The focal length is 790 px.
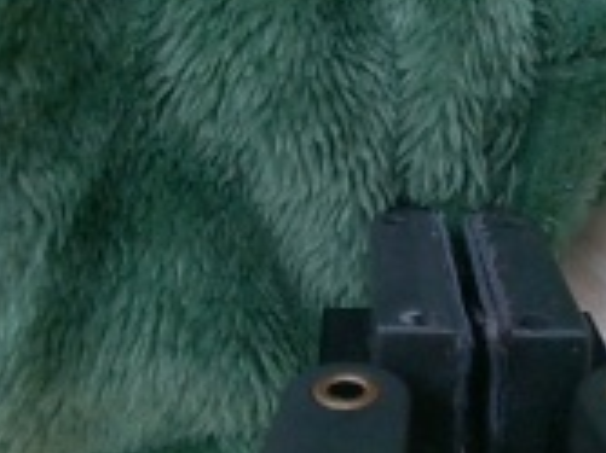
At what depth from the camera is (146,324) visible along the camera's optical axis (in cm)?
8.7

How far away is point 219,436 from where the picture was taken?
0.094 m

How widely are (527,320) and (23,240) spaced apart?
49 mm

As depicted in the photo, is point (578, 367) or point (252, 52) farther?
point (252, 52)

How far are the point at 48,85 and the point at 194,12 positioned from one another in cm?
1.6

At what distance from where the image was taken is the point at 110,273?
90 mm

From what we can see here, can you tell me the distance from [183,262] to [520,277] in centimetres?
3.6

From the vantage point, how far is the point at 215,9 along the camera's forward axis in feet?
0.276

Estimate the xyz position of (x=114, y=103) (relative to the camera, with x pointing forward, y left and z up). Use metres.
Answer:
(0.082, 0.019, 0.013)

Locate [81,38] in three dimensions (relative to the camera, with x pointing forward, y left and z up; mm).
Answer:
(79, 21, 19)

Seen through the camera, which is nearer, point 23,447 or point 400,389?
point 400,389

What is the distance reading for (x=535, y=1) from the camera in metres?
0.083

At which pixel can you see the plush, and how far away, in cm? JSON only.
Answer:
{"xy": [146, 81], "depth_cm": 8.2}

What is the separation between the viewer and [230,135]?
85 millimetres

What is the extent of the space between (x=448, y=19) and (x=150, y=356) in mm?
48

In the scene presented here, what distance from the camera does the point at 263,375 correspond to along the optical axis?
0.296ft

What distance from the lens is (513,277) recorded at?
0.078 metres
